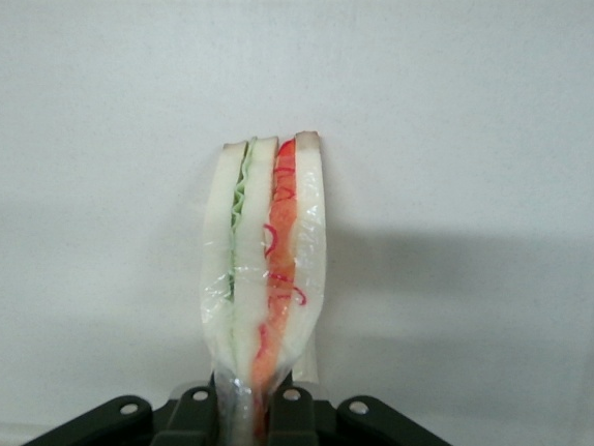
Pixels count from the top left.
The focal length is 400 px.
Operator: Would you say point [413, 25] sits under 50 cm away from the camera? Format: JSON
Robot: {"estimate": true}
